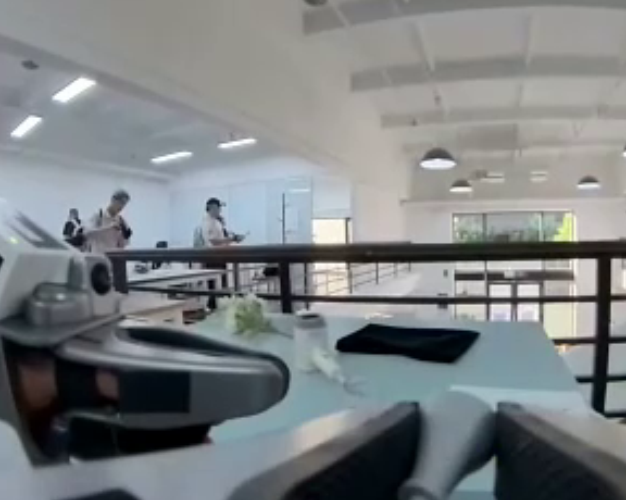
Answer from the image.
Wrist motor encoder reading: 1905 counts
### The spot at pixel (455,7) further away than the point at (442,431)? (Y/N)
Y

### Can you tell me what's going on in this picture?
A robot gripper is near a pale table holding a folded black cloth, a whitish cylindrical container and a pale, leafy-looking bunch, with a dark railing and a few people in a bright white indoor space behind it.

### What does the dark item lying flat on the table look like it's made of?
It looks like it's made of fabric.

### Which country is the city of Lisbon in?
Portugal

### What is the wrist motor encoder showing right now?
1905 counts

